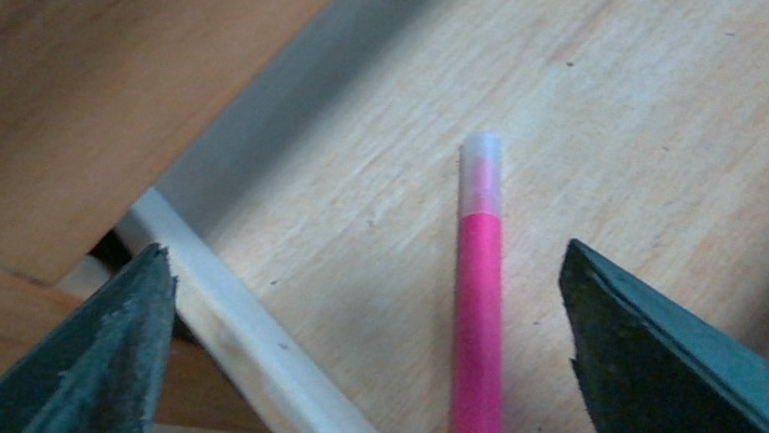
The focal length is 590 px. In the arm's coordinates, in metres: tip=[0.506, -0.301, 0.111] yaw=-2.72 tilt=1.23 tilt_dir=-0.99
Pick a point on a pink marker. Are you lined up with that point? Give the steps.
Pink marker: pixel (477, 356)
Spot straight below the gripper: (477, 428)
Gap right in the image ≈ 0.004 m
Gap up in the image ≈ 0.023 m
Image right, in the arm's axes = (cos(yaw), sin(yaw)) = (cos(-2.72), sin(-2.72)) = (-0.912, -0.409)
Image up, in the arm's axes = (-sin(yaw), cos(yaw)) = (0.409, -0.912)
Move = gap right · image right + gap up · image up = 0.004 · (-0.912, -0.409) + 0.023 · (0.409, -0.912) = (0.006, -0.023) m
Target = tip + move = (0.506, -0.301) + (0.006, -0.023) = (0.512, -0.324) m
Length of the move = √(0.006² + (-0.023)²) = 0.024 m
Lined up (within 0.02 m)? 0.024 ≥ 0.02, so no
